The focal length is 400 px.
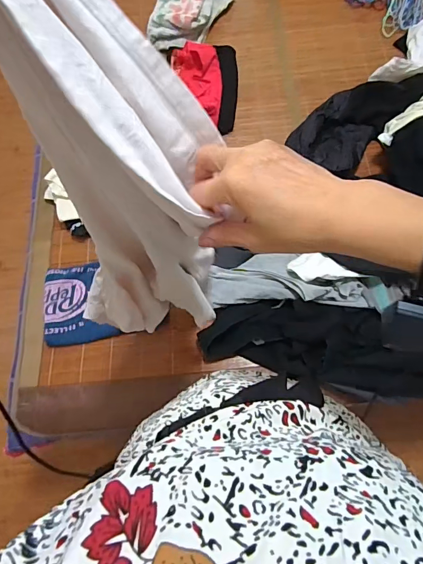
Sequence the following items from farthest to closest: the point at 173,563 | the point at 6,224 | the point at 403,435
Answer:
the point at 6,224
the point at 403,435
the point at 173,563

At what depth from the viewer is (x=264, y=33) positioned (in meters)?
1.210

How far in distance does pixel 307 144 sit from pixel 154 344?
0.635 metres

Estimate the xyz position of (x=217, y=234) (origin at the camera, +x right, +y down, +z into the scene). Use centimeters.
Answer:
(0.5, -3.9, 31.9)

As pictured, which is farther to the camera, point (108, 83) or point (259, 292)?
point (259, 292)

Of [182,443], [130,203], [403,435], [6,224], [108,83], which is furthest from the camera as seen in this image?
[6,224]

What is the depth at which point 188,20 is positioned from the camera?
3.647 feet

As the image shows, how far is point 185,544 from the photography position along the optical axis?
225 millimetres

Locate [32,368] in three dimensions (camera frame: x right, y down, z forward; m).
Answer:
(-0.410, 0.193, 0.960)

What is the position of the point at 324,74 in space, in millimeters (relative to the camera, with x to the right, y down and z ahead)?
(350, -643, 1151)

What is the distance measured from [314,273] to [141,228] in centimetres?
49.7

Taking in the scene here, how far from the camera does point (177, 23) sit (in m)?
1.130

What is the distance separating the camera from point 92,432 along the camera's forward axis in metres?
0.993

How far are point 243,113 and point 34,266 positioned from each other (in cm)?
70.5

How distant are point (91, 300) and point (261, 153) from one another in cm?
42.7

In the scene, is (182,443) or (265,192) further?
(182,443)

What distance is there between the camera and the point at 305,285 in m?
0.848

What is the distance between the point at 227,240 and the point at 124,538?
0.197m

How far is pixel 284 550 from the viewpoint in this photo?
21.6cm

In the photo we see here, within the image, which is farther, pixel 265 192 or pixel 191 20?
pixel 191 20

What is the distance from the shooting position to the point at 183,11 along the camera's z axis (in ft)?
3.743

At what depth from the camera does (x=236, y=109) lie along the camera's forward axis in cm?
111.9

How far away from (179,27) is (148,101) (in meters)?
1.074
